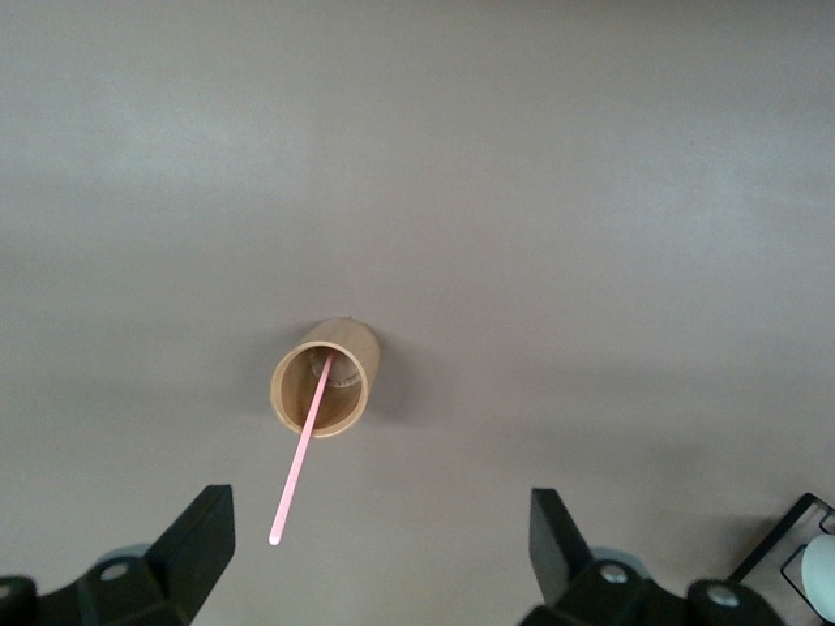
Q: Would you need to slide right to line up with the tan cup? True or false?
A: False
Q: Horizontal alignment with the pink chopstick requires moving which way, left or right?
A: left
Q: In the image, to point at the pink chopstick, up or down for the end effector?
A: down
Q: Checking: how far is the pink chopstick from my camera right now? Answer in cm. Just the number.
A: 35.7
Q: If I want the jaws centered on the tan cup vertically in the wrist view, how far up or down do I go? Answer in cm. Just the number. Positive means down.
A: -0.8
